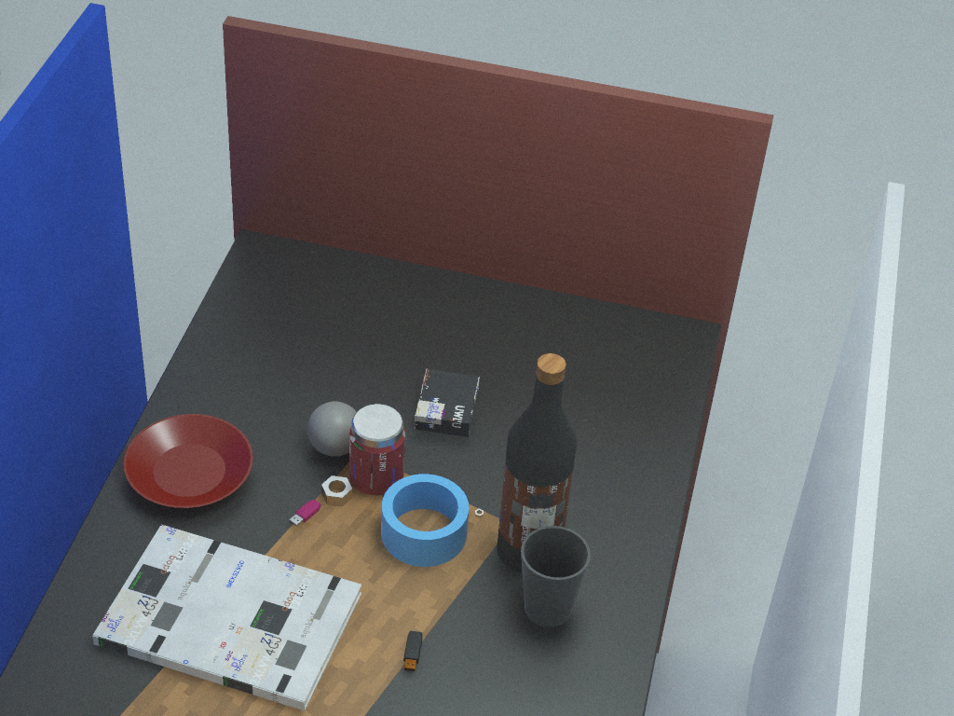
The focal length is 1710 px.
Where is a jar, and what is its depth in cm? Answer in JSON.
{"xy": [376, 448], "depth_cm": 198.8}
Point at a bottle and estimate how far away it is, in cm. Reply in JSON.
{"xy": [537, 464], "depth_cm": 184.4}
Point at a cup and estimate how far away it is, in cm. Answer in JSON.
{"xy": [552, 561], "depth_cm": 192.6}
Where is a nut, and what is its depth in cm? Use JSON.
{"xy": [333, 486], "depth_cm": 204.3}
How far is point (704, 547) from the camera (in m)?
2.976
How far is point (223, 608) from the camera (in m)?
1.891
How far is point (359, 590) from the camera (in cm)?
193.1
